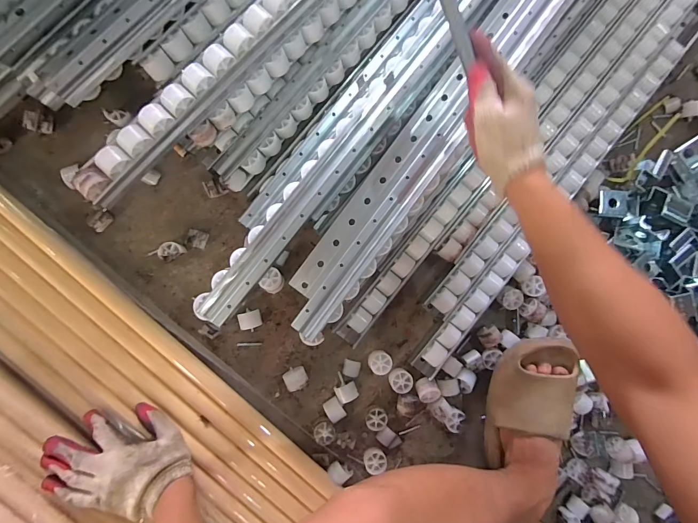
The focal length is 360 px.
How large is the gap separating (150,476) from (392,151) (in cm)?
54.5

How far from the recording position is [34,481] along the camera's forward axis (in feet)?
1.577

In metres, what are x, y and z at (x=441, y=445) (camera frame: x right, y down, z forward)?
(0.154, 0.306, 0.604)

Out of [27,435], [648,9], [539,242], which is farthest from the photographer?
[648,9]

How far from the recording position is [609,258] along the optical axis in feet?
1.085

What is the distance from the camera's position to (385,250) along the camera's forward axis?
0.474 meters

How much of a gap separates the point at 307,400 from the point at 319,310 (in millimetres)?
199

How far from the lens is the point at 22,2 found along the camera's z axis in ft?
1.268

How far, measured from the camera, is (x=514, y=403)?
54.0 cm

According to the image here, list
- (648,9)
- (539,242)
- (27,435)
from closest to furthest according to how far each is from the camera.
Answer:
(539,242)
(27,435)
(648,9)

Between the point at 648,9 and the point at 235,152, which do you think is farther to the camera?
the point at 648,9

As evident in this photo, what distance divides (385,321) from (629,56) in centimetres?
59.1

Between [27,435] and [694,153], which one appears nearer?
[27,435]

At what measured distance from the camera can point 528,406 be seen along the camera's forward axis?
52.9 centimetres

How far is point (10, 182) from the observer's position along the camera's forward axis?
20.76 inches

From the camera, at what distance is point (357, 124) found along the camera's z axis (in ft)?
1.526

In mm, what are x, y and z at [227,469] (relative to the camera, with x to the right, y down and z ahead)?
(-182, 312, 545)

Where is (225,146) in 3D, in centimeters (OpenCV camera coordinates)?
(-18.2, -17.0, 53.6)

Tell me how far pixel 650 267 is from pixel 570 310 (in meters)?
0.388

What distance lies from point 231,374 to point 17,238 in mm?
363

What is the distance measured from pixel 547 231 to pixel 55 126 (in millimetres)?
675

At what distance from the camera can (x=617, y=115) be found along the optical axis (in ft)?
1.954

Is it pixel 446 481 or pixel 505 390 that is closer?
pixel 446 481
